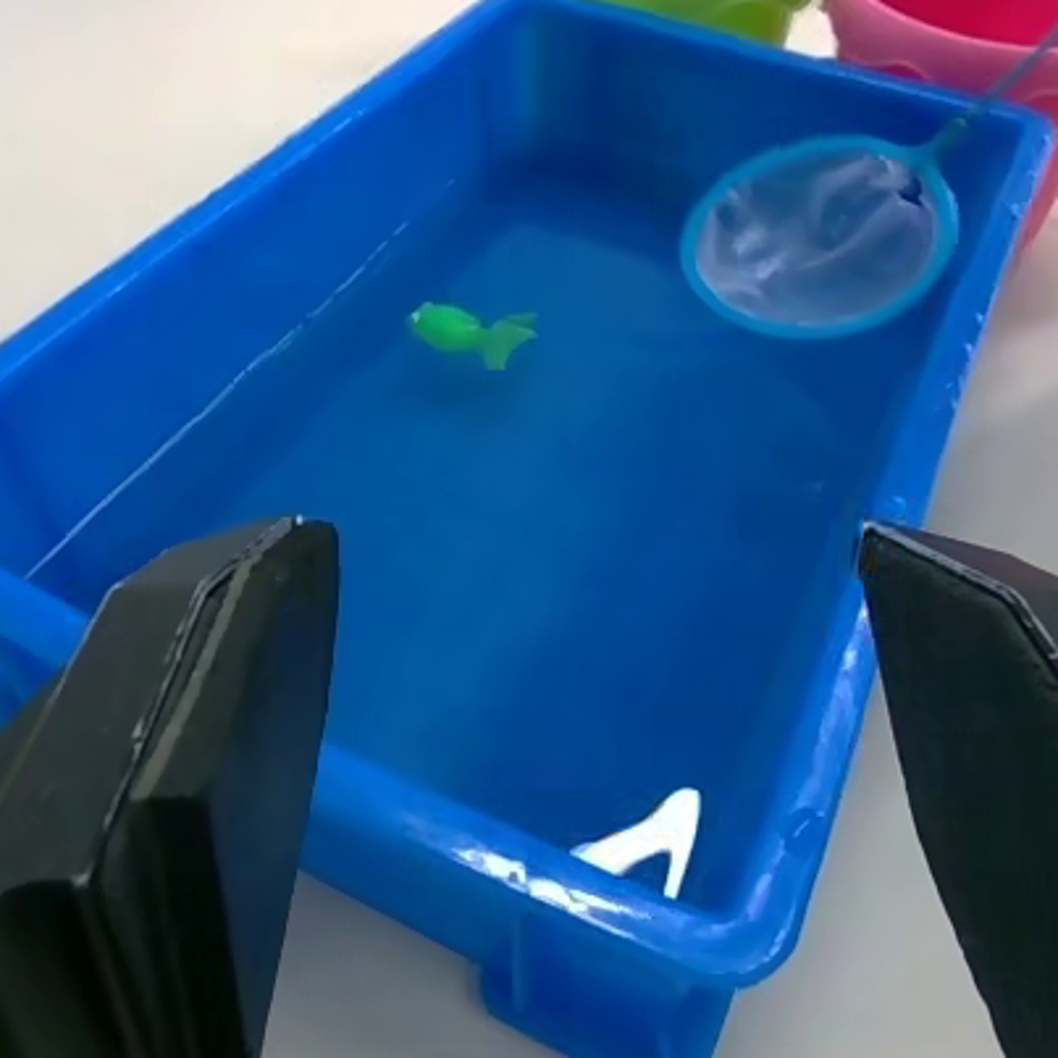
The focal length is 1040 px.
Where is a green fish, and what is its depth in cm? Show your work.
Position in the image: (444, 326)
Endpoints: (414, 331), (524, 342)
Apparent size = √((524 − 414)² + (342 − 331)²) = 111 px
Real size ≈ 3.3 cm
Depth = focal length × real size ÷ apparent size = 1040 × 3.3 ÷ 111 = 30.9 cm
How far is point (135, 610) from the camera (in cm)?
6.9
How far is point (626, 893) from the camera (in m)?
0.14
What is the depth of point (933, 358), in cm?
23.2
